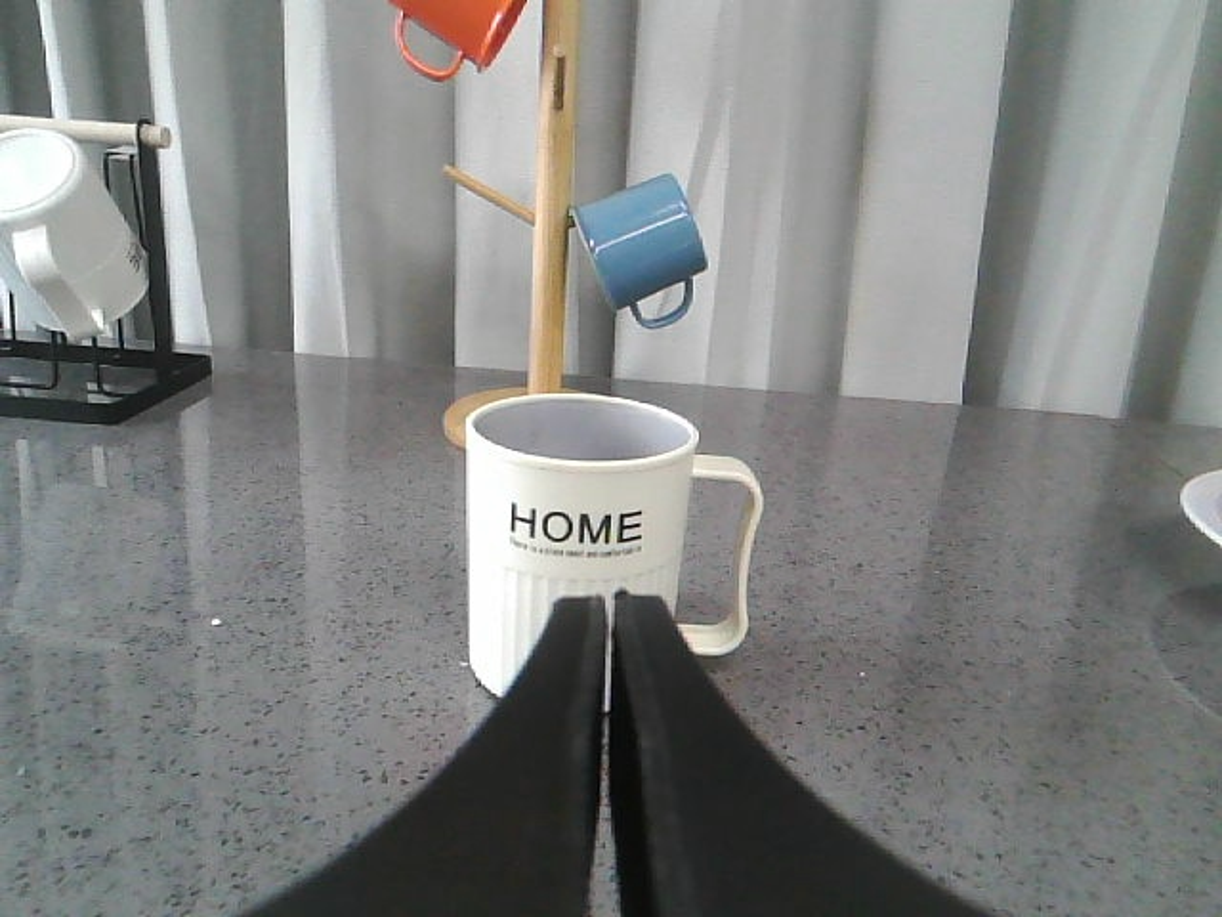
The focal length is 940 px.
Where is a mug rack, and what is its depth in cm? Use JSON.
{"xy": [52, 381], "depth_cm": 60.5}
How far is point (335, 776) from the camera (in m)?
0.296
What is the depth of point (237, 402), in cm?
64.0
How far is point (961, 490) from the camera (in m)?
0.571
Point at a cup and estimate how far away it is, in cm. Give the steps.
Pixel: (638, 234)
Edges: (596, 275), (700, 236)
Size in pixels = √((700 − 596)² + (275 − 236)²) = 111 px
Physical size ≈ 6.8 cm
Depth = focal length × physical size ÷ size in pixels = 940 × 6.8 ÷ 111 = 57.6 cm
